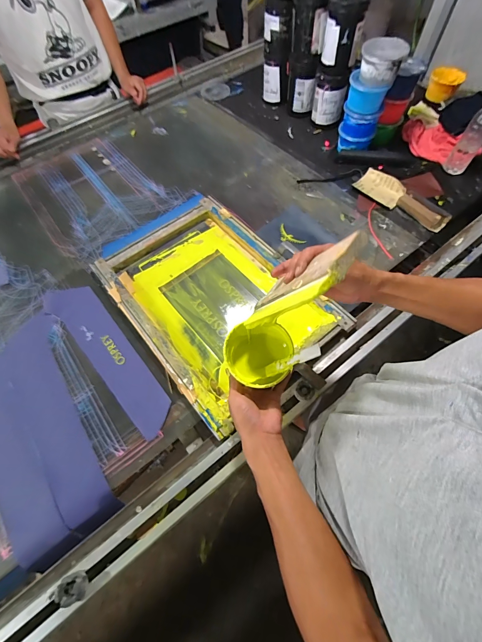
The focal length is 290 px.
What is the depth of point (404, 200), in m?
0.822
